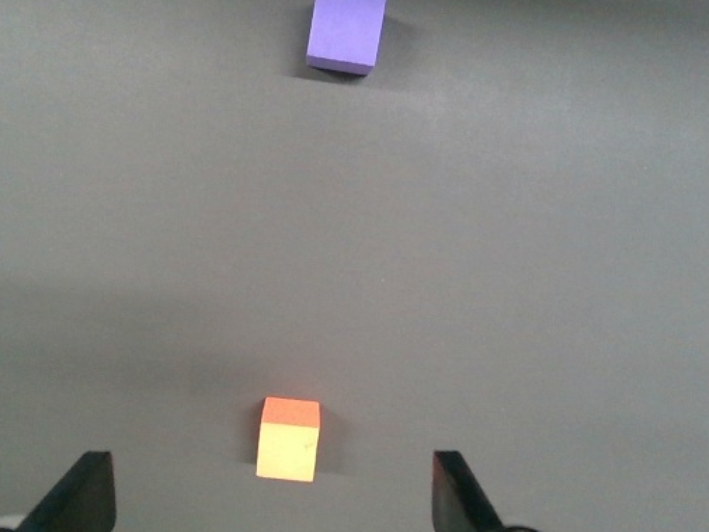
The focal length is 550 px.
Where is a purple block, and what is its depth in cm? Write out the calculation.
Pixel: (346, 24)
Edges: (312, 24), (379, 35)
Apparent span = sqrt((379 - 312)**2 + (35 - 24)**2) = 68 px
Actual span ~ 5.9 cm
Depth = focal length * actual span / apparent span = 550 * 5.9 / 68 = 47.7 cm
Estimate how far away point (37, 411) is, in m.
0.622
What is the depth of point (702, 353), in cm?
58.5
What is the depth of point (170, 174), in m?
0.560
